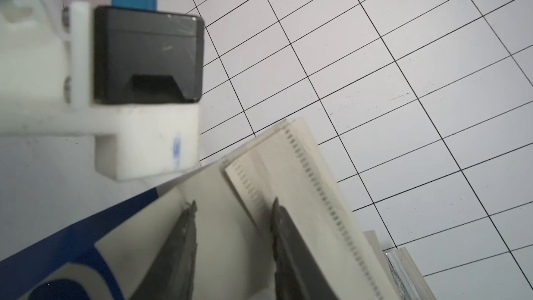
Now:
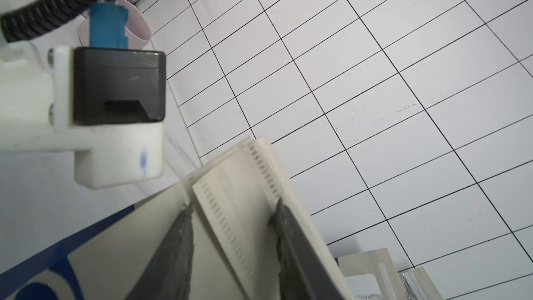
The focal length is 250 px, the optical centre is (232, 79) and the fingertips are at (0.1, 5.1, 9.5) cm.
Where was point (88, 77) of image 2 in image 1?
[112, 44]
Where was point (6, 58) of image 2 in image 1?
[11, 18]
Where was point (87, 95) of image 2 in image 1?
[110, 67]
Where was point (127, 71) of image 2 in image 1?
[159, 38]
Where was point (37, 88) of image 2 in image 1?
[49, 57]
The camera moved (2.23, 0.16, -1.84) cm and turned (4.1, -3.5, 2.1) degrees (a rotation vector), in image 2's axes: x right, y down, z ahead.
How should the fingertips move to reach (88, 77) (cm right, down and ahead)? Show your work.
In image 1: (112, 44)
Lens distortion: small
Without the rotation = (112, 44) rotated by (-4.1, 3.5, -2.1) degrees = (130, 67)
Parallax in x = 130 − 88 = 42 px
Pixels from centre = 130 − 232 = -102 px
Depth = (focal length × move right − pixels from centre × move ahead) / parallax = (250 × 2.23 − (-102) × (-1.84)) / 42 = (557.5 − 187.68) / 42 = 369.82 / 42 = 8.8 cm
Right of the camera = (x − centre x) × depth / focal length = (88 − 232) × 8.8 / 250 = -5.1 cm
Down from the camera = (y − centre y) × depth / focal length = (77 − 79) × 8.8 / 250 = -0.1 cm
From the fingertips = (right, down, depth) − fingertips = (-5.1, -0.1, 8.8) − (0.1, 5.1, 9.5) = (-5.2, -5.2, -0.7) cm
Would the fingertips close on that exact spot? no
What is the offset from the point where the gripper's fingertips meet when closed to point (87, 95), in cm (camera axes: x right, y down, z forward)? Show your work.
In image 1: (110, 67)
Lens distortion: small
Without the rotation = (110, 67) rotated by (-4.1, 3.5, -2.1) degrees = (128, 89)
Parallax in x = 128 − 87 = 41 px
Pixels from centre = 128 − 232 = -104 px
Depth = (focal length × move right − pixels from centre × move ahead) / parallax = (250 × 2.23 − (-104) × (-1.84)) / 41 = (557.5 − 191.36) / 41 = 366.14 / 41 = 8.9 cm
Right of the camera = (x − centre x) × depth / focal length = (87 − 232) × 8.9 / 250 = -5.2 cm
Down from the camera = (y − centre y) × depth / focal length = (95 − 79) × 8.9 / 250 = 0.6 cm
From the fingertips = (right, down, depth) − fingertips = (-5.2, 0.6, 8.9) − (0.1, 5.1, 9.5) = (-5.3, -4.5, -0.6) cm
Would the fingertips close on that exact spot? no
